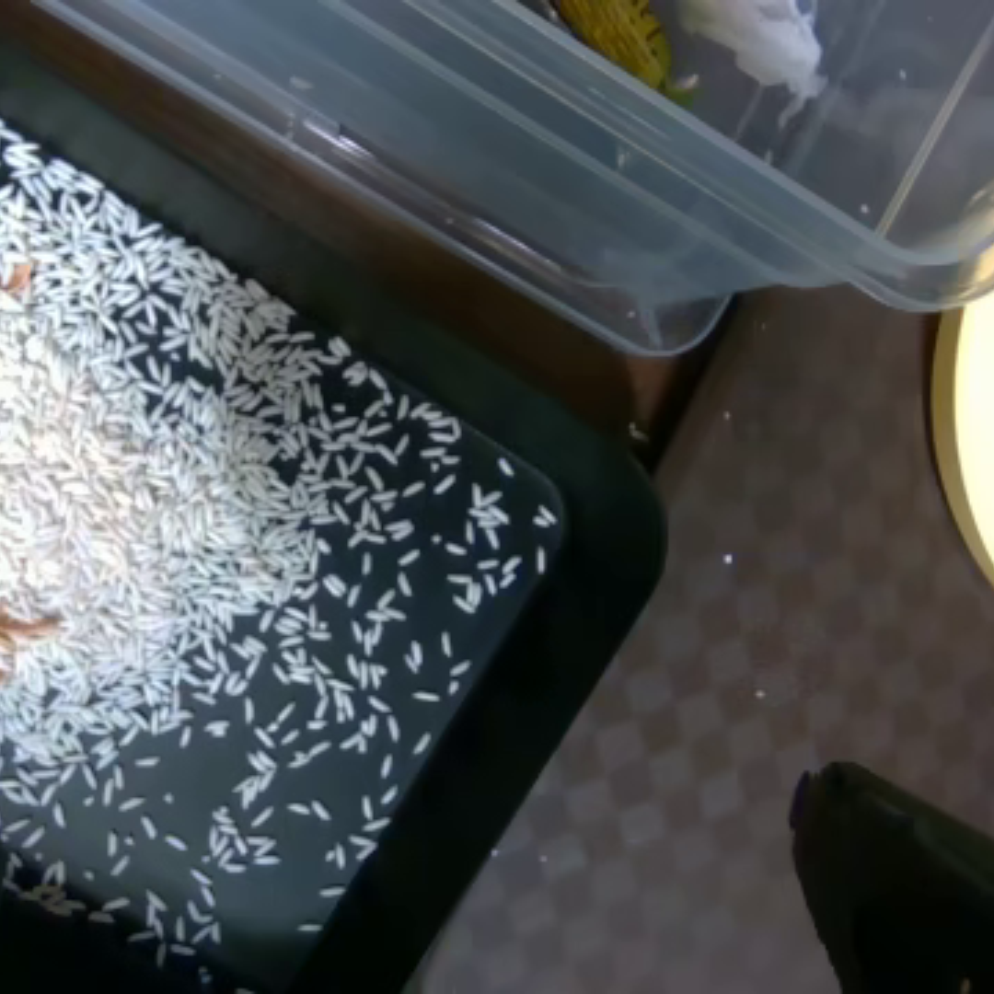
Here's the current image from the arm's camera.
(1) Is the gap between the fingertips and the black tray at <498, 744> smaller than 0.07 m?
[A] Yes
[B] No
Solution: B
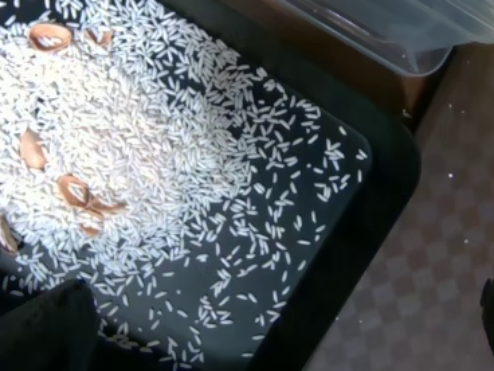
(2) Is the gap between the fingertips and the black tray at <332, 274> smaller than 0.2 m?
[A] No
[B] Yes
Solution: B
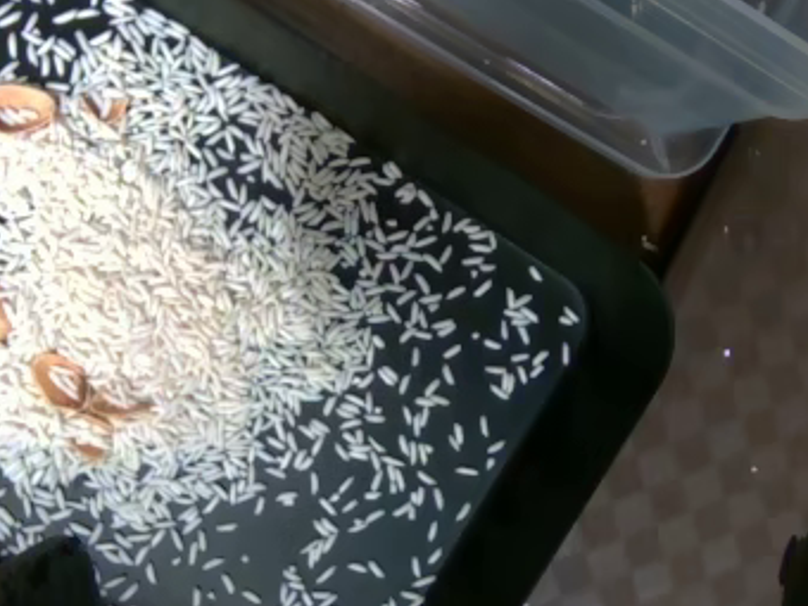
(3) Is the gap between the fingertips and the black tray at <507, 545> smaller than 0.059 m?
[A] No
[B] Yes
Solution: A
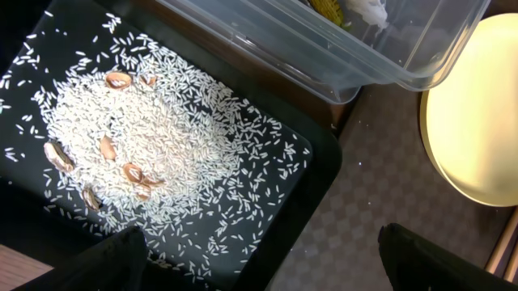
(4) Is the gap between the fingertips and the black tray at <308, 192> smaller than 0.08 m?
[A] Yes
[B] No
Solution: B
